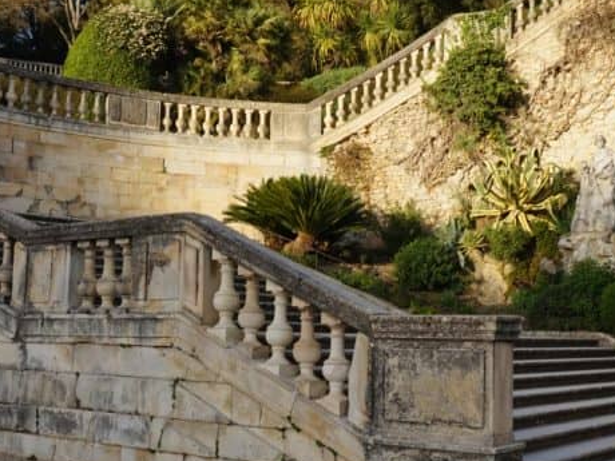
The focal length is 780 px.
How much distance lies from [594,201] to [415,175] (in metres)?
4.01

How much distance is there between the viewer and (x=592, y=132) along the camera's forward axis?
13913 mm

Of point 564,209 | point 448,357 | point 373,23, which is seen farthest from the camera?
point 373,23

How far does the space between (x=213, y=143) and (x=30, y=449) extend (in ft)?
31.4

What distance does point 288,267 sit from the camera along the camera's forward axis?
524 centimetres

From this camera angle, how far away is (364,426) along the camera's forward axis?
4.76 m

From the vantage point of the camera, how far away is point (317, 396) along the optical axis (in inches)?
196

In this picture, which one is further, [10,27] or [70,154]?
[10,27]

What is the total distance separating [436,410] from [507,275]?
8.87 meters

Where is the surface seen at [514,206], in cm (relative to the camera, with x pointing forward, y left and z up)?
(1329, -356, 40)

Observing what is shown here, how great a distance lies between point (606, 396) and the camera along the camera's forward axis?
781cm

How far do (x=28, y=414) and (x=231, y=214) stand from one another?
740 cm

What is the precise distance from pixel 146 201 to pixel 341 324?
10274mm

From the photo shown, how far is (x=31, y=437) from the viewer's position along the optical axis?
648cm

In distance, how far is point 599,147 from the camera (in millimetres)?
12853

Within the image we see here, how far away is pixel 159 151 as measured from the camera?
49.1 ft

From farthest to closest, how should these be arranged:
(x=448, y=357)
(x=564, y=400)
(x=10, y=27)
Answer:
(x=10, y=27) > (x=564, y=400) > (x=448, y=357)

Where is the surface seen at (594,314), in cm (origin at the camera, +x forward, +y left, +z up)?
(1089, -410, -120)

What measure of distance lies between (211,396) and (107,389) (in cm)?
108

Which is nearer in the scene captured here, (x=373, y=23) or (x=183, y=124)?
(x=183, y=124)

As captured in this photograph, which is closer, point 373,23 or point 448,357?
point 448,357

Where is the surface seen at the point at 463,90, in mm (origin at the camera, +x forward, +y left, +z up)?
(14997, -3005, 2673)

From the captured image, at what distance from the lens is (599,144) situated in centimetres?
1342
